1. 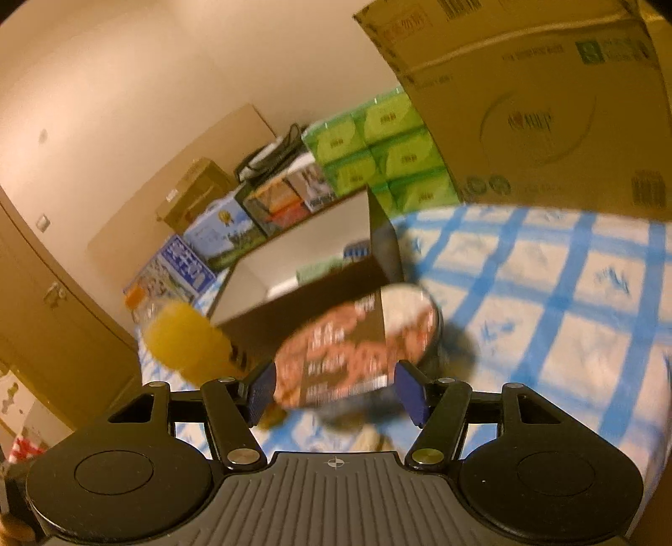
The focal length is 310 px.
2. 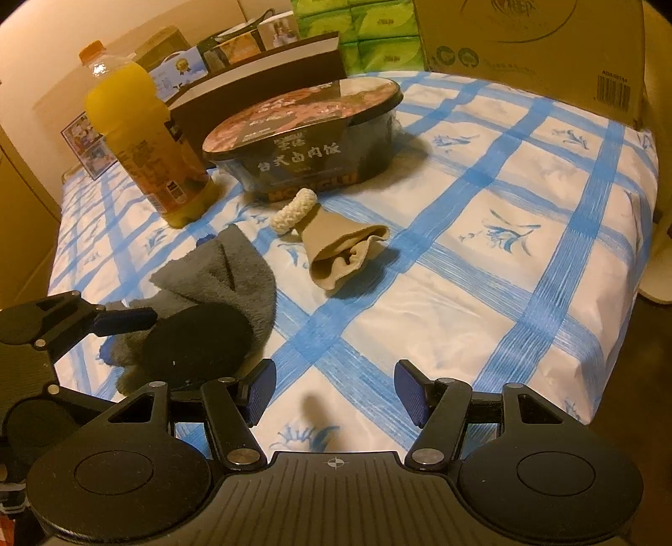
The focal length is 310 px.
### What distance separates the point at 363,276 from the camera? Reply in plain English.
Roughly 9.2 inches from the viewpoint.

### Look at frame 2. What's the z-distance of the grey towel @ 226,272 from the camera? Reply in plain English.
The grey towel @ 226,272 sits about 9.8 inches away.

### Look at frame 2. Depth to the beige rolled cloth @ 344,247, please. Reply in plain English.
8.6 inches, roughly.

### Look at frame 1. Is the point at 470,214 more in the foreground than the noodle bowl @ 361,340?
no

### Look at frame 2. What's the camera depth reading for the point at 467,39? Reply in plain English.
Its depth is about 14.4 inches.

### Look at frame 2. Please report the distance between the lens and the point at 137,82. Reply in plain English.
The depth is 9.2 inches.

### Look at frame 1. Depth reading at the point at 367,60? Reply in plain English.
Somewhere near 38.6 inches.

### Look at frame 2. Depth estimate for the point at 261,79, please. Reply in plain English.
Roughly 12.9 inches from the viewpoint.

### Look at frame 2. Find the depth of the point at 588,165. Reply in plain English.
Somewhere near 9.4 inches.

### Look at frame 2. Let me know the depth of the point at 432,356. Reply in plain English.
It's about 7.2 inches away.

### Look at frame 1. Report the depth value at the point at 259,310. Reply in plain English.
It's 17.6 inches away.

